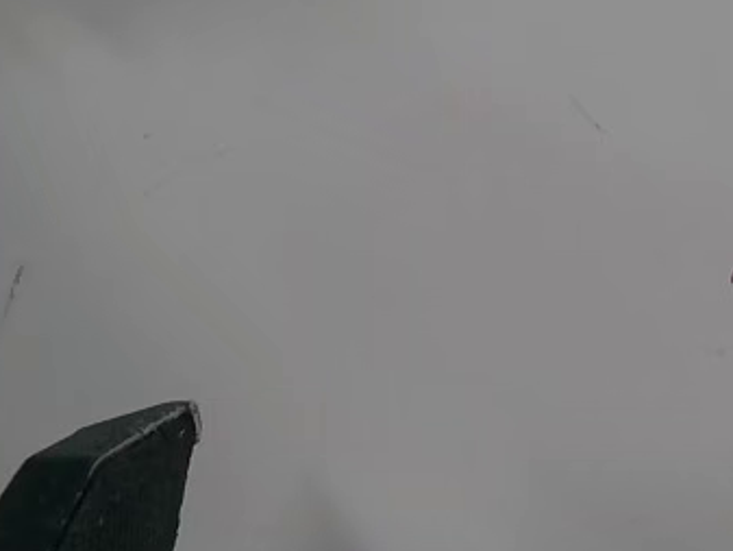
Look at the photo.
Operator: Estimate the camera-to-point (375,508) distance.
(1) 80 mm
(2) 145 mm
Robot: 2
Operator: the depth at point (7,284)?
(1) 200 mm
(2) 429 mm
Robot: 1
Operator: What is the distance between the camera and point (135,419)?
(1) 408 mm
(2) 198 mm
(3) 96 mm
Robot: 3
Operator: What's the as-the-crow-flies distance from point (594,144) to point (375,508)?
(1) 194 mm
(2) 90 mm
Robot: 2
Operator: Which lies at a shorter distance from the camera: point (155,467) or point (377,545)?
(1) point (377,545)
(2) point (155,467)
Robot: 2
